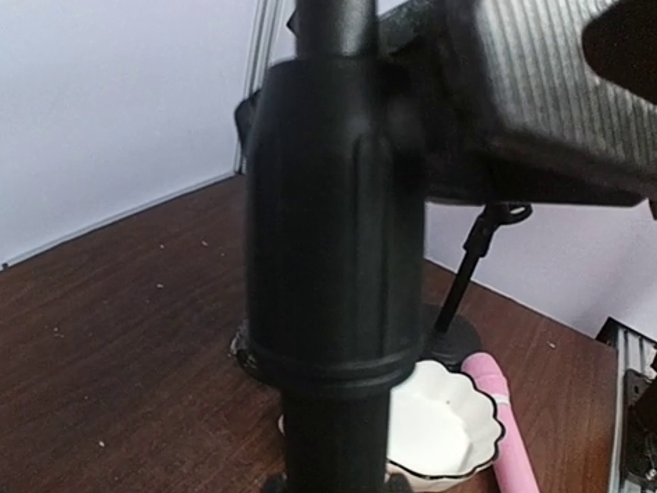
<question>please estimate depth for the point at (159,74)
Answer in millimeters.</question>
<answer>628 millimeters</answer>
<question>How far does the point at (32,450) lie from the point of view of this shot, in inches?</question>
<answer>12.0 inches</answer>
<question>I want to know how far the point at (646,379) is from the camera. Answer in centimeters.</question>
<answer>51.8 centimeters</answer>
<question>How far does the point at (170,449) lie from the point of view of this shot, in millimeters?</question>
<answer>344 millimeters</answer>
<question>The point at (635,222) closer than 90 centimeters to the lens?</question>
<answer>Yes</answer>
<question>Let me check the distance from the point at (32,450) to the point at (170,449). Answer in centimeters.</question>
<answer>11.9 centimeters</answer>
